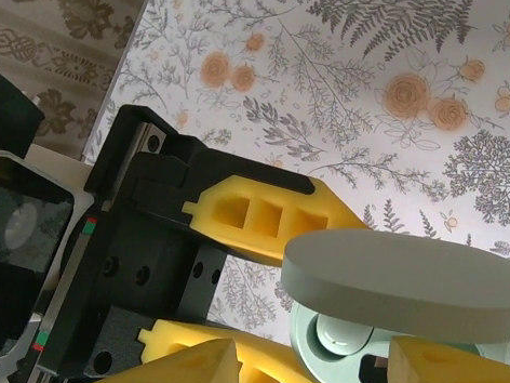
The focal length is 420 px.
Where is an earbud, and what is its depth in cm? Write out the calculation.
Pixel: (341, 337)
Endpoints: (317, 331), (365, 343)
Size in the image = sqrt((365 - 317)^2 + (343 - 331)^2) = 49 px
Physical size ≈ 1.3 cm
Depth = focal length * physical size / size in the image = 420 * 1.3 / 49 = 11.1 cm
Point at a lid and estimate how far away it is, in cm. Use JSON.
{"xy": [408, 285], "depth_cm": 9.0}
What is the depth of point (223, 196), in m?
0.130
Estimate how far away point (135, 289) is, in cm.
13.9
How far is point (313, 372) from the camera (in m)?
0.111
